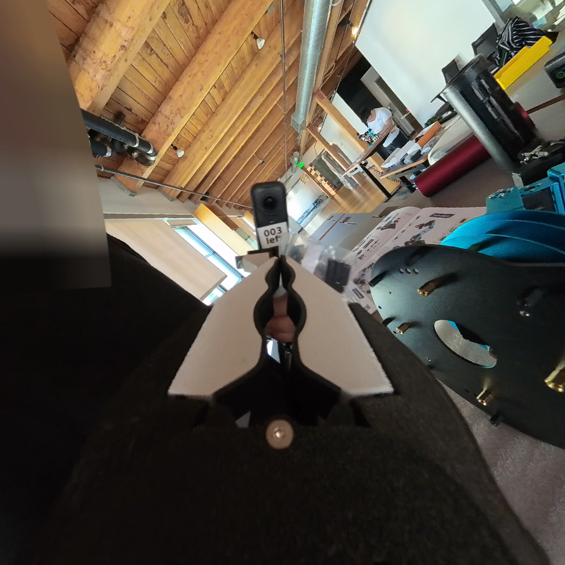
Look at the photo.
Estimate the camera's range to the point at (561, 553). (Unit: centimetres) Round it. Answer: 12 cm
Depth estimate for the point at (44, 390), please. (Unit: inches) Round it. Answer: 7 in
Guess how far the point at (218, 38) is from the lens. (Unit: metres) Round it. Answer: 2.85 m
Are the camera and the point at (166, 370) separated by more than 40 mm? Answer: yes
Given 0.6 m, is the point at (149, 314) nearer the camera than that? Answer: yes
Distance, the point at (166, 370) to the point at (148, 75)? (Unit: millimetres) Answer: 3709 mm
